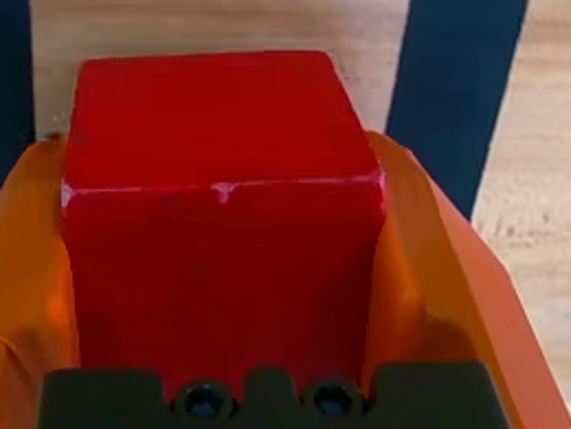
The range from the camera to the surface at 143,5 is 137mm.
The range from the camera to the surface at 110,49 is 140mm.
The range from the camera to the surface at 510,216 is 173mm.
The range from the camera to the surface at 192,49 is 143mm.
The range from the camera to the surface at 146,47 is 141mm.
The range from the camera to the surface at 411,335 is 104mm.
